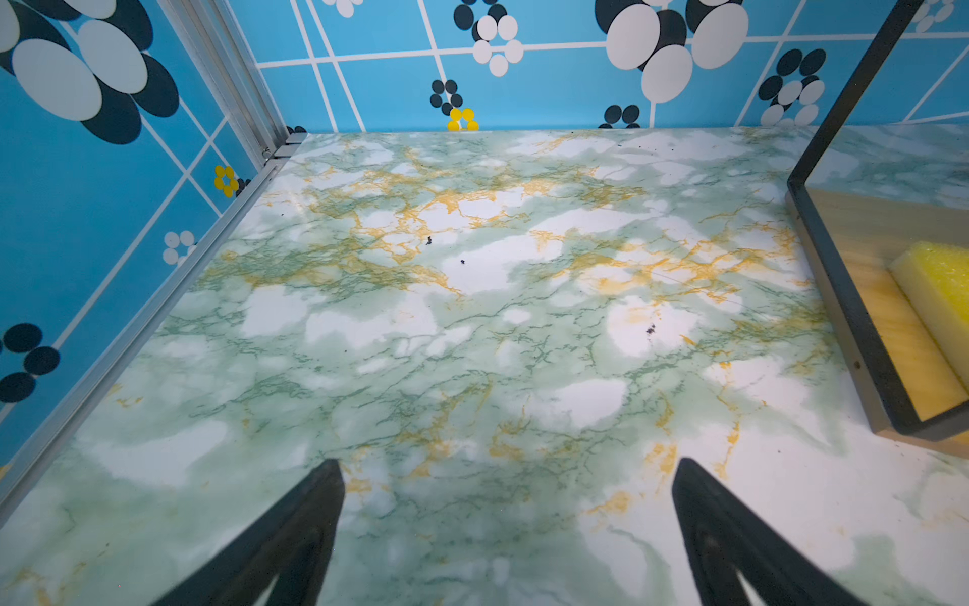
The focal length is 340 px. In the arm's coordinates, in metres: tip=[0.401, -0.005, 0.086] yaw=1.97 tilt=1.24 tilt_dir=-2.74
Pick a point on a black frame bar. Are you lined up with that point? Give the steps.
Black frame bar: at (886, 39)
Spot straight below the gripper: (507, 535)
Gap right in the image ≈ 0.245 m
Gap up in the image ≈ 0.218 m
Image right, in the arm's axes = (cos(yaw), sin(yaw)) = (cos(1.97), sin(1.97)) = (-0.389, 0.921)
Image up, in the arm's axes = (-sin(yaw), cos(yaw)) = (-0.921, -0.389)
Move = gap right × image right + gap up × image up = 0.245 × (-0.389, 0.921) + 0.218 × (-0.921, -0.389) = (-0.296, 0.141) m
New position = tip + move = (0.401, -0.005) + (-0.296, 0.141) = (0.105, 0.136) m
Length of the move = √((-0.296)² + 0.141²) = 0.328 m
Lined up (within 0.02 m)? 0.328 ≥ 0.02, so no
